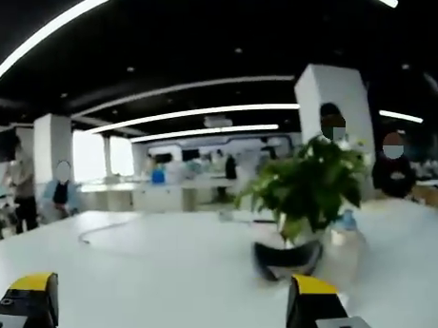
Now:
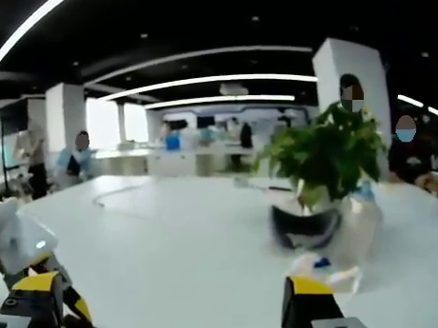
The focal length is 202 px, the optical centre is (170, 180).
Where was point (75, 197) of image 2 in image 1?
[61, 232]
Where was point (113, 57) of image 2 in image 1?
[101, 90]
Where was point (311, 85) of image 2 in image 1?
[294, 112]
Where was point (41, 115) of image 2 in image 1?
[29, 145]
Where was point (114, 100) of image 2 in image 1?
[101, 133]
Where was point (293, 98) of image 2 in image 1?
[277, 126]
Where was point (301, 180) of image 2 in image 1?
[282, 214]
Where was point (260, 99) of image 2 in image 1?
[244, 130]
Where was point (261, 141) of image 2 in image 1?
[245, 171]
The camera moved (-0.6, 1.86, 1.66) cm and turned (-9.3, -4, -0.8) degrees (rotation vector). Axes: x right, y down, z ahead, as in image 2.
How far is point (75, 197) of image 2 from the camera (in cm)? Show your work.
In image 1: (61, 232)
Lens distortion: too large to triangulate
Estimated depth ≈ 92.6 cm
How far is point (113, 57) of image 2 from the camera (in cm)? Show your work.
In image 1: (101, 90)
Lens distortion: too large to triangulate
Estimated depth ≈ 271.2 cm
